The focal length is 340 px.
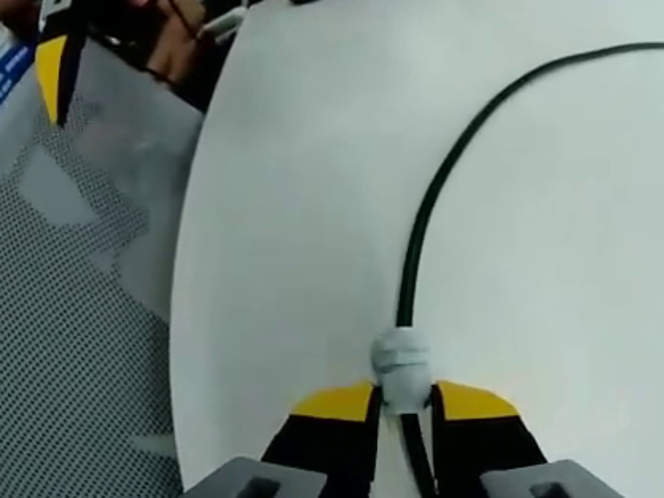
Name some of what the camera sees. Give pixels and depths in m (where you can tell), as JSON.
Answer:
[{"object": "gland", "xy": [400, 369], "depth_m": 0.117}, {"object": "cable", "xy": [425, 210]}]

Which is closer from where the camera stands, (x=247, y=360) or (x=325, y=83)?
(x=247, y=360)

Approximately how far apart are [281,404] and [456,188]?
0.135m

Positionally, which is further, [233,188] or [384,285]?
[233,188]

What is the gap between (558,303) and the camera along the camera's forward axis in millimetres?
118

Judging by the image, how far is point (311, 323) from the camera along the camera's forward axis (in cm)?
15.3

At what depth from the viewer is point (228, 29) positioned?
0.791 m

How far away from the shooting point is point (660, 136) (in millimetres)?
125

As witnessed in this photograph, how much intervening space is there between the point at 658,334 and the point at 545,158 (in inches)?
4.37

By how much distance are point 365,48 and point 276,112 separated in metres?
0.096

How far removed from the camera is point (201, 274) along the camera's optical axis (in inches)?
7.46

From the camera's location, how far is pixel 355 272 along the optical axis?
157 mm

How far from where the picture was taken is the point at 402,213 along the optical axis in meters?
0.163

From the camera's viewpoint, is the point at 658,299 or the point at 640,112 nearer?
the point at 658,299

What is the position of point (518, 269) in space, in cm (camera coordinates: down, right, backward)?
(1.0, 8.1, -13.1)

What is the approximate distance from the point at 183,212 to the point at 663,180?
0.306 metres

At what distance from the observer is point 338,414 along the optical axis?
0.276ft

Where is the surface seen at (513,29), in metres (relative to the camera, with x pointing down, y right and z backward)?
(-0.187, 0.146, -0.209)
